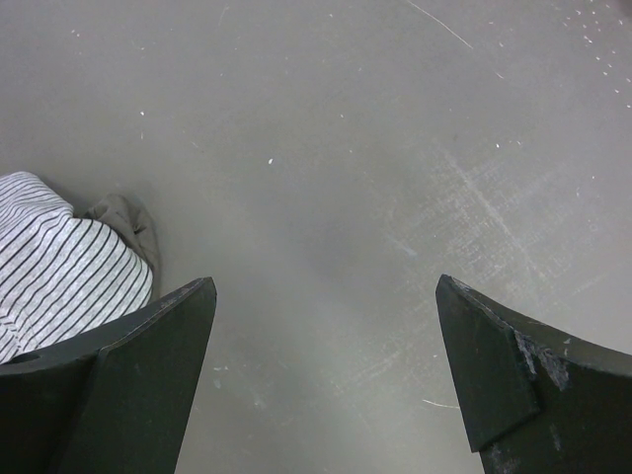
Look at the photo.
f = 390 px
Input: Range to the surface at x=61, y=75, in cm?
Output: 29.8 cm or so.
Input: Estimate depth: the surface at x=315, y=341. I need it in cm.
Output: Close to 27.8 cm.
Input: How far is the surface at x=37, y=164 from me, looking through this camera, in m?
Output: Somewhere near 0.293 m.
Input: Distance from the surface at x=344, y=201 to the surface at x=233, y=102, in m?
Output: Close to 0.114 m.
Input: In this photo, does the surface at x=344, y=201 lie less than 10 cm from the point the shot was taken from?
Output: no
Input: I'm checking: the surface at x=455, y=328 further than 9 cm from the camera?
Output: yes
